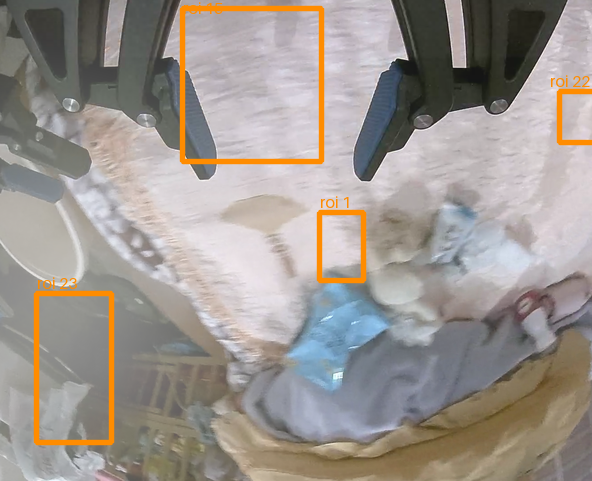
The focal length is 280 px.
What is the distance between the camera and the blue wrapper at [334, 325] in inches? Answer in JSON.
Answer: {"result_in": 11.0}
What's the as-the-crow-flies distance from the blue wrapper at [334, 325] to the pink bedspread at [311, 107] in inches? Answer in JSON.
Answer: {"result_in": 8.3}
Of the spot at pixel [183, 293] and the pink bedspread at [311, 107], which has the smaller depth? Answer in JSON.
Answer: {"result": "pink bedspread at [311, 107]"}
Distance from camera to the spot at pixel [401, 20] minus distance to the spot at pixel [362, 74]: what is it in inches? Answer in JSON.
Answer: {"result_in": -4.6}
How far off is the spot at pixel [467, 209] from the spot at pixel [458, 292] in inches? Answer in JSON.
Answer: {"result_in": 5.7}
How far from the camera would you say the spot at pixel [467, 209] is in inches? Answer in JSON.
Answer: {"result_in": 9.1}
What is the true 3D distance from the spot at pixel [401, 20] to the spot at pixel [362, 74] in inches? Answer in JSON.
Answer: {"result_in": 5.3}
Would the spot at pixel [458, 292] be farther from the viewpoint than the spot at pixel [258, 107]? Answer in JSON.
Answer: {"result": true}
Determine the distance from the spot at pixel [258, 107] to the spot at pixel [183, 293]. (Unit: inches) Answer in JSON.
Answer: {"result_in": 9.5}
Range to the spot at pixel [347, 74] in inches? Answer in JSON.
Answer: {"result_in": 6.3}
